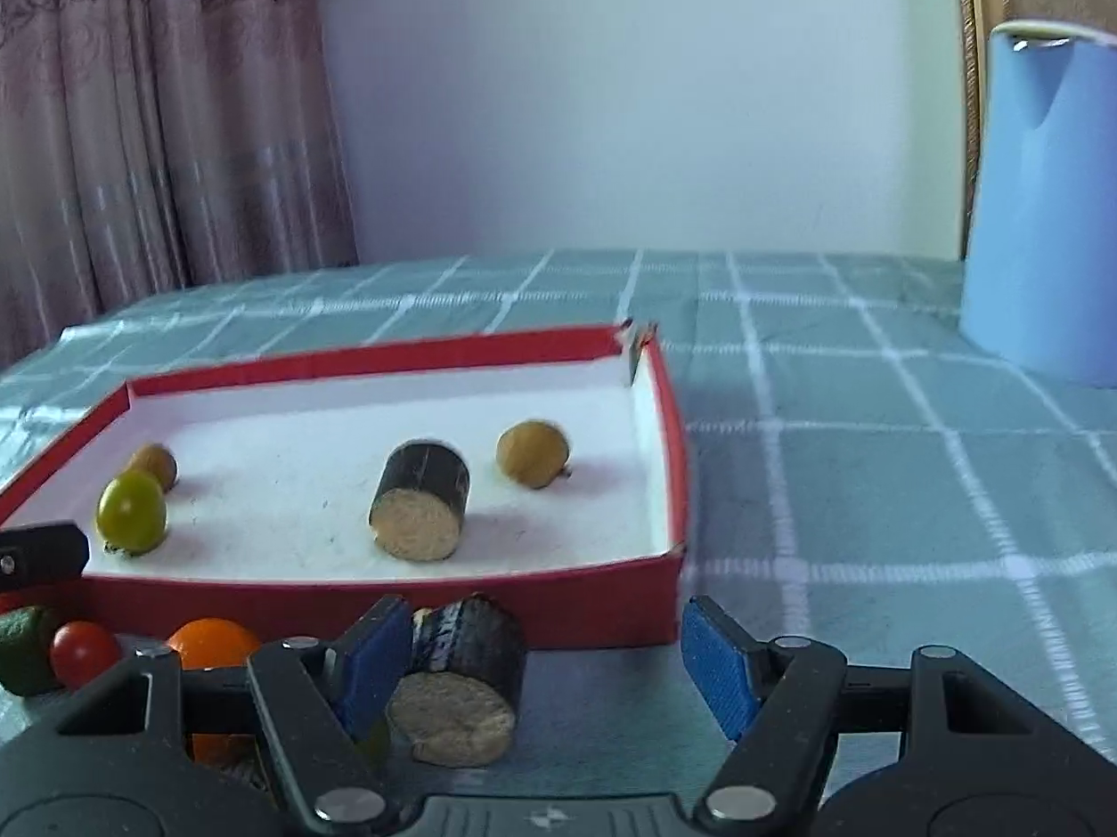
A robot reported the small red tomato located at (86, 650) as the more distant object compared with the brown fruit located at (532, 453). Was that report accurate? no
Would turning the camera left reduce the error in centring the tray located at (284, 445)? yes
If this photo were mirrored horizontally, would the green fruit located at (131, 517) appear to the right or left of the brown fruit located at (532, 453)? right
